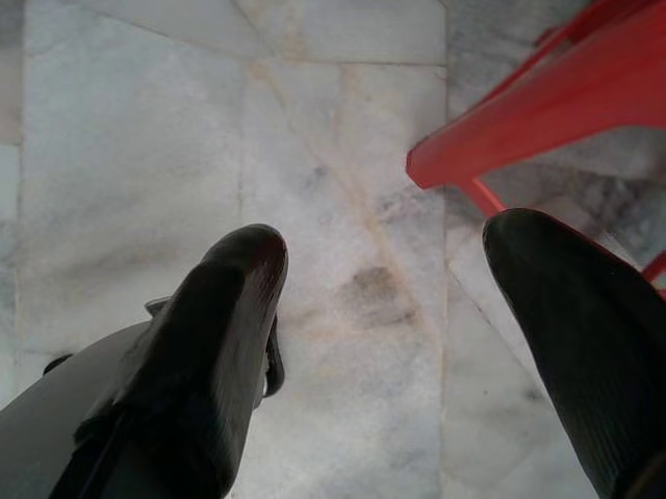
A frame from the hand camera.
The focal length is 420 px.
[request] Say the depth of the point at 453,400. In inches, please. Roughly is fine.
[reply] 26 in.
[request] What's the range from the camera to the point at 424,114 (inches)? Roughly is fine.
[reply] 26 in.
[request] Could you estimate how far the point at 420,447 is from the camera (inches)? Roughly is fine.
[reply] 25 in.
[request] How far apart are the point at 420,447 and the point at 200,106 in real space, point to point (inches)? Roughly is fine.
[reply] 24 in.
[request] How far from the camera would you say the point at 290,344 is (inches)? Roughly is fine.
[reply] 25 in.
[request] Report the depth value at the point at 200,106. In inches, please. Roughly is fine.
[reply] 25 in.
[request] Say how far the point at 290,344 is from the point at 358,164. In inches, please. Roughly is fine.
[reply] 11 in.
[request] What distance separates the point at 453,400 from the point at 424,114 (inches)? Roughly is fine.
[reply] 17 in.
